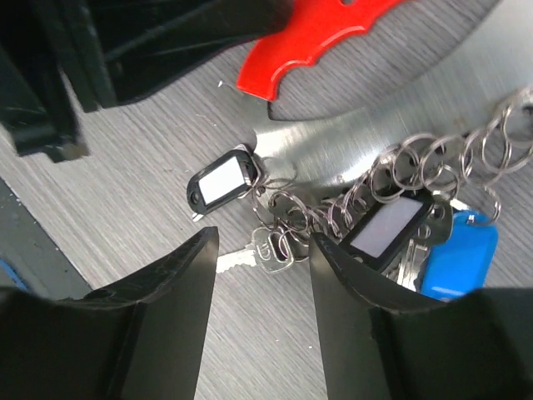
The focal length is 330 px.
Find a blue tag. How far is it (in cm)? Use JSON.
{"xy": [460, 262], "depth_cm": 13.3}
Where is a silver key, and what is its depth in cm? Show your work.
Position in the image: (260, 253)
Edge pixels: (255, 230), (255, 266)
Size in pixels = 266 - 230 = 36 px
True size ≈ 2.0 cm
Depth = focal length * true size / size in pixels = 330 * 2.0 / 36 = 18.3 cm
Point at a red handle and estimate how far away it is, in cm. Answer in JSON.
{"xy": [321, 22], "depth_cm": 13.1}
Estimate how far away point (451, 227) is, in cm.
12.9
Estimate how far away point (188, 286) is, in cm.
10.0
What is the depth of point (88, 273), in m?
0.227
